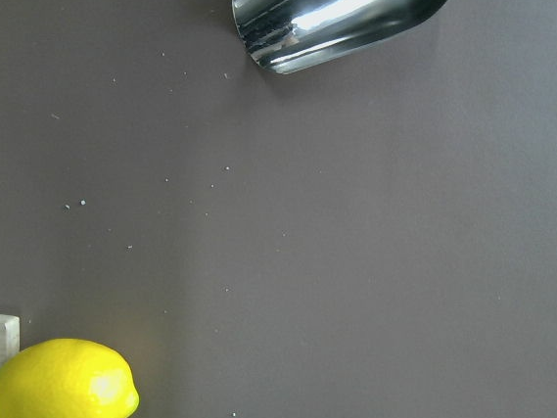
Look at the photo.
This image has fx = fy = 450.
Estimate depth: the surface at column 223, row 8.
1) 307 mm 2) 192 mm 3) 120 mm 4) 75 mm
1) 307 mm
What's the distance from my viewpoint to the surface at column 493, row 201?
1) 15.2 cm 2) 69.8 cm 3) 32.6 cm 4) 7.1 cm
3) 32.6 cm
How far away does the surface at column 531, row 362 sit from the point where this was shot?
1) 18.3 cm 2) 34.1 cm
2) 34.1 cm
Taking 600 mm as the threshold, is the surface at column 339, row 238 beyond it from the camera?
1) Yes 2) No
2) No
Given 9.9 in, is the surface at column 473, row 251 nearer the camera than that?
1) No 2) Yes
1) No
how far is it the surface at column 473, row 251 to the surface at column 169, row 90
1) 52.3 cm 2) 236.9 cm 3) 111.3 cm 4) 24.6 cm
4) 24.6 cm
